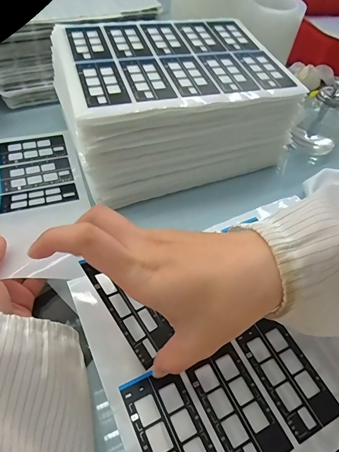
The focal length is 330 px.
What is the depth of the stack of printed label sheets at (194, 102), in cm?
45.2
